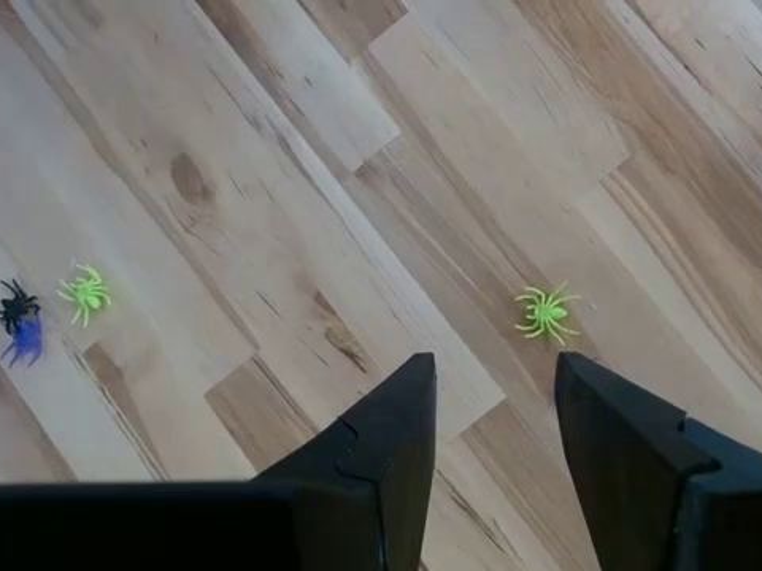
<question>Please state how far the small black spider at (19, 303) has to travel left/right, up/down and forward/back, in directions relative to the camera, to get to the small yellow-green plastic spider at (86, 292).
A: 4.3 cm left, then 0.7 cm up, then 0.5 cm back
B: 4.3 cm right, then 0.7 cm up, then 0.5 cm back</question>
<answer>B: 4.3 cm right, then 0.7 cm up, then 0.5 cm back</answer>
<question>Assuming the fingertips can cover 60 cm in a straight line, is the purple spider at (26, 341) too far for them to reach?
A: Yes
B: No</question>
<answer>B: No</answer>
